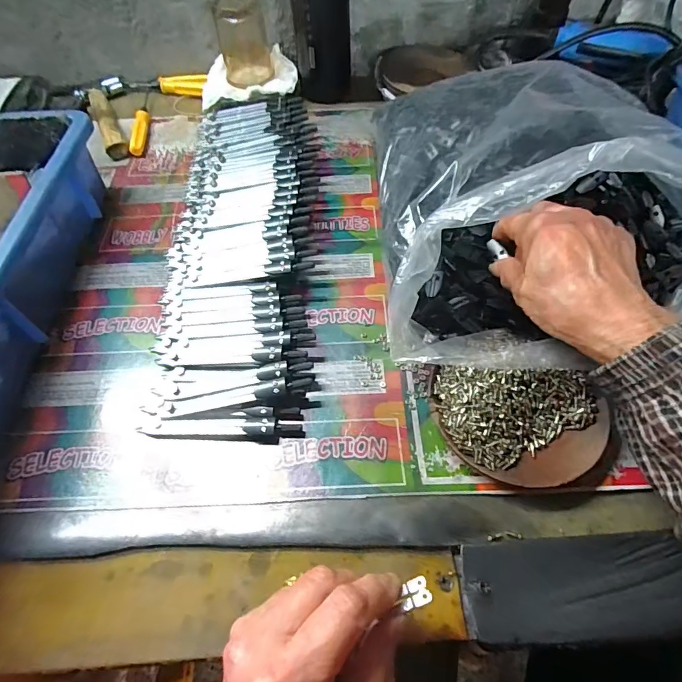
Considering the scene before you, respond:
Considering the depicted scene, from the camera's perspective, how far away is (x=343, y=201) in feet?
1.411

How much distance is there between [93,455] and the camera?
294mm

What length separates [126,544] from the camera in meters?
0.260

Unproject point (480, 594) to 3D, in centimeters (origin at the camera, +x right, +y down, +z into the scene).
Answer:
(7.8, 14.2, 23.5)

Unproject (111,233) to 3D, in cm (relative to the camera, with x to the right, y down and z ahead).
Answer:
(-22.4, -10.5, 41.0)

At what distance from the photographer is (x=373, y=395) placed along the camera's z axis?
311 mm

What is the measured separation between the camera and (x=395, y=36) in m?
0.524

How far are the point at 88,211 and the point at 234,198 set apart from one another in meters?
0.135

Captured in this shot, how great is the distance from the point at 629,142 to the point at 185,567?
358 mm

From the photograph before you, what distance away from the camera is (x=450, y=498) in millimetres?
268

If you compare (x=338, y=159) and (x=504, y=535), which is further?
(x=338, y=159)

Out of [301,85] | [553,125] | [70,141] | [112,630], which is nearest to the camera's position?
[112,630]

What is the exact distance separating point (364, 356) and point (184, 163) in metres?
0.319

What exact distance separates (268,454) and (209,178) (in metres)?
0.289

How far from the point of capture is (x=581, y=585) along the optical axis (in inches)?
9.20

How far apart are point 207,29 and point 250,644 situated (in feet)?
2.031

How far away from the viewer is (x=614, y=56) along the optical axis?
1.492 feet

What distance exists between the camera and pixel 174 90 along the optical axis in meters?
0.527

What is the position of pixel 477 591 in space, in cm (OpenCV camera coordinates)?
(7.7, 14.1, 23.6)

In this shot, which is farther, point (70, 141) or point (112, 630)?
point (70, 141)

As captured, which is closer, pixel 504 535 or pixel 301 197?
pixel 504 535

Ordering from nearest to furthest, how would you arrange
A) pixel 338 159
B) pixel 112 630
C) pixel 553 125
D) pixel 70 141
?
pixel 112 630 → pixel 553 125 → pixel 70 141 → pixel 338 159

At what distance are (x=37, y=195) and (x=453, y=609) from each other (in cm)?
40.9
